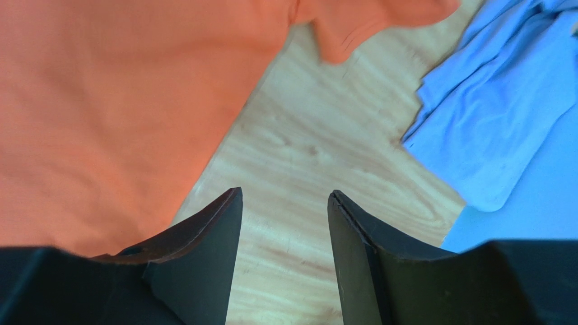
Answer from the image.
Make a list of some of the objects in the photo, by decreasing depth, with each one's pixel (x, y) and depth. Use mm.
blue cloth: [543, 204]; 399 mm
blue cloth: [487, 110]; 317 mm
orange shirt: [111, 112]; 209 mm

